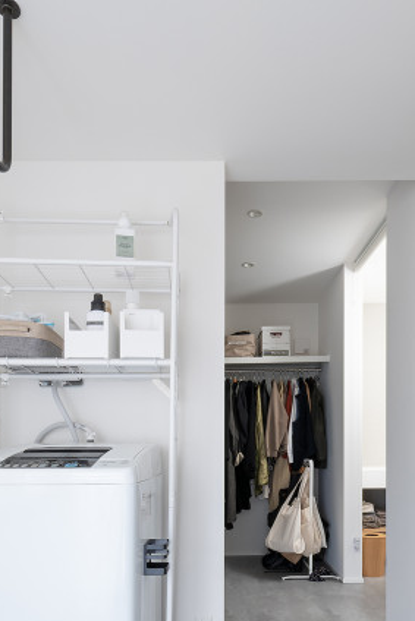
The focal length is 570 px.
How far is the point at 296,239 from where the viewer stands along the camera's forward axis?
4.00 m

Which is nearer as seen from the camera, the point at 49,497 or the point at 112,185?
the point at 49,497

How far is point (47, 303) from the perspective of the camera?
2513 millimetres

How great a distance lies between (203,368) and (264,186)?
123 cm

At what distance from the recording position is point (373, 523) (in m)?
4.53

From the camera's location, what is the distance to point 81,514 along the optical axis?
5.09 ft

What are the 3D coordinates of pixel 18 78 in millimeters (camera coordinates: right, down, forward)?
(-610, -706, 2089)

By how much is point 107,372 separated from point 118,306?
1.12 feet

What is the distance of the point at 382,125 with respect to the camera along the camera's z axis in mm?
2334

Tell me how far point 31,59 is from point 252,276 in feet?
9.57

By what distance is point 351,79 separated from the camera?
205cm

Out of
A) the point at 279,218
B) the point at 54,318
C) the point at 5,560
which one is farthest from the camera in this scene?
the point at 279,218

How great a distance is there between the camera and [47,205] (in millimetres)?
2604

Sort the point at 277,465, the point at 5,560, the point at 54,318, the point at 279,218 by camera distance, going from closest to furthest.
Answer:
1. the point at 5,560
2. the point at 54,318
3. the point at 279,218
4. the point at 277,465

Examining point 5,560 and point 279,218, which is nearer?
point 5,560

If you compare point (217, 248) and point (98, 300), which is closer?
point (98, 300)

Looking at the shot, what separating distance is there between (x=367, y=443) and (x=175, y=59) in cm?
415

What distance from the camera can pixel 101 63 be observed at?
200cm

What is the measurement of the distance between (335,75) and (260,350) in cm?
316

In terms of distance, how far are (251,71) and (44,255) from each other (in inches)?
44.3

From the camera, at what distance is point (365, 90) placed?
211cm

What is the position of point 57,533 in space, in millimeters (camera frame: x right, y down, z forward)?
(-429, 644, 1536)

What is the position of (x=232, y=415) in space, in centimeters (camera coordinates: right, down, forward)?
(20, 90, 462)
